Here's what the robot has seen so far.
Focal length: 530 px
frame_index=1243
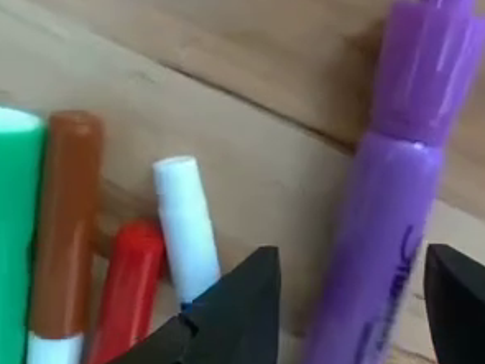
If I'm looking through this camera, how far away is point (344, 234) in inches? 4.1
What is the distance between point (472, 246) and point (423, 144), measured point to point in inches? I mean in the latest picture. 1.4
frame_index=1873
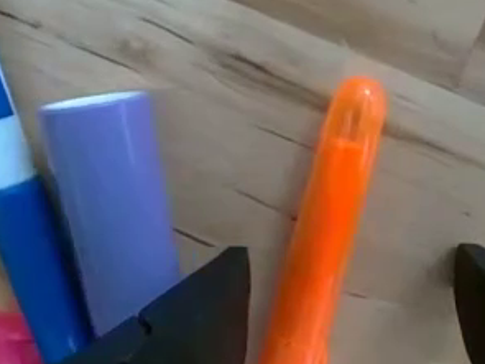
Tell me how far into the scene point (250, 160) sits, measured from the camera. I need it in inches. 4.1
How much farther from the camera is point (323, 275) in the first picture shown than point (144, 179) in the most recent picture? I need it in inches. 0.9
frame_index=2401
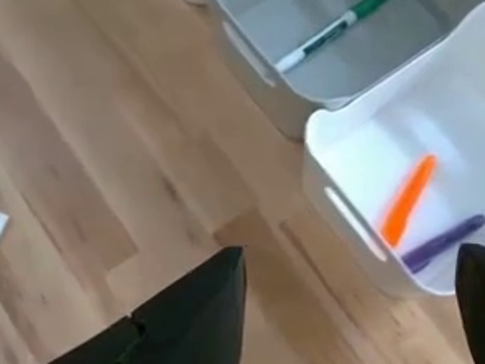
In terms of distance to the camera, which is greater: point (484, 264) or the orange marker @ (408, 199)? orange marker @ (408, 199)
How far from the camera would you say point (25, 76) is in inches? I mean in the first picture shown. 4.4
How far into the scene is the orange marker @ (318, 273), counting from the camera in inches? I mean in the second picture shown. 4.0
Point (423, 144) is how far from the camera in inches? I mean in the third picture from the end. 3.8
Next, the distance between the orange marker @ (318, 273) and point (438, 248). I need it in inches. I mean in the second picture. 1.0
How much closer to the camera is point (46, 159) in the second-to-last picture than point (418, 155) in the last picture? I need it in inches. 11.7
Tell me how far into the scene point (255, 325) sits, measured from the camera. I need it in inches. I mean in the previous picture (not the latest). 4.5
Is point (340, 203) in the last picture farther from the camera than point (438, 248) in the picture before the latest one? Yep.
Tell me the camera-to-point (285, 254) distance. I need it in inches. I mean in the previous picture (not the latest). 4.3
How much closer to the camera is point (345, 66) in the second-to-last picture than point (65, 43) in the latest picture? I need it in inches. 12.9
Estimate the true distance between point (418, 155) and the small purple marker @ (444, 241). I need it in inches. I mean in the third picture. 2.8
